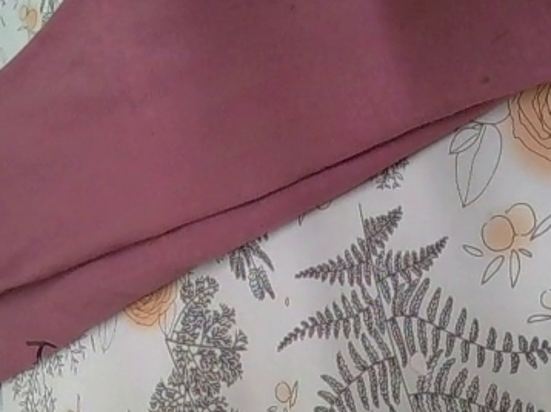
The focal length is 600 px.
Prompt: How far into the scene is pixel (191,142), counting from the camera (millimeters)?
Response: ~259 mm

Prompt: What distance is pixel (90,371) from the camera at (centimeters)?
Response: ~30 cm

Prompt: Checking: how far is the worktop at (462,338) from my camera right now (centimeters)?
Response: ~18 cm

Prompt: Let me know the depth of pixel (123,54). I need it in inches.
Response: ~12 in

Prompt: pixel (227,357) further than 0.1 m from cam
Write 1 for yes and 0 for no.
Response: 1

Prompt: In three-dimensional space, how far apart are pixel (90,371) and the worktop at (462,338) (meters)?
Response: ~0.20 m

